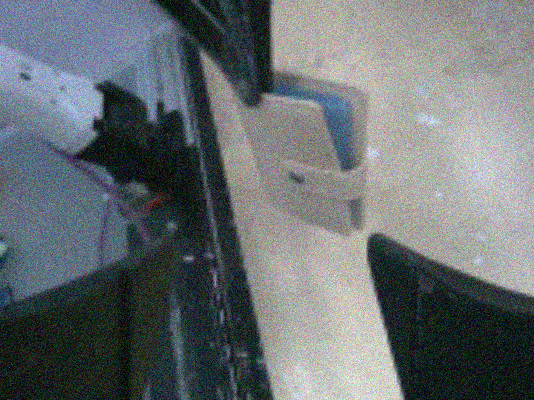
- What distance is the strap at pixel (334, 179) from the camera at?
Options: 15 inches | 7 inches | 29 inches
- 7 inches
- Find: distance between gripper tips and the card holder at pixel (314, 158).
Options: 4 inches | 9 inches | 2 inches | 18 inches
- 2 inches
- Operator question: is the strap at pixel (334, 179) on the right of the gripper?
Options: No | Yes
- Yes
